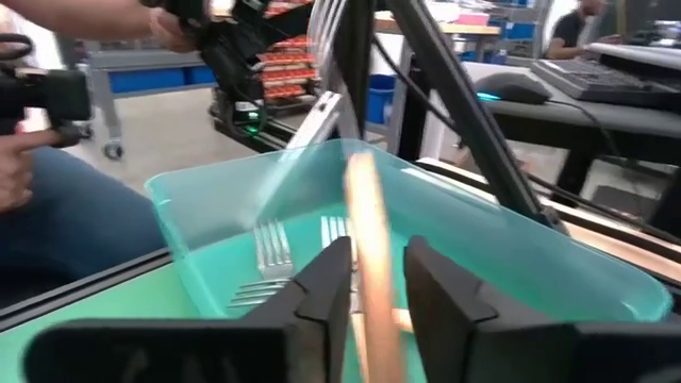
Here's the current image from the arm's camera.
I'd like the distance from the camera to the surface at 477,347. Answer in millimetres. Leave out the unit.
58
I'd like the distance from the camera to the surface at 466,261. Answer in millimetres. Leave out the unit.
264
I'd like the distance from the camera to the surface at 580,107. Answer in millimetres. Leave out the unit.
500
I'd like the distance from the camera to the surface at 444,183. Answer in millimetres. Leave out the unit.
265
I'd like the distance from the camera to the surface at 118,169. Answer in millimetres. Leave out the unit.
1742
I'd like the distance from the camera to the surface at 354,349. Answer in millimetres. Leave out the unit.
197
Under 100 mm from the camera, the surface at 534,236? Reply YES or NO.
NO
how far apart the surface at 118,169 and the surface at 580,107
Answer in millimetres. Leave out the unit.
1946
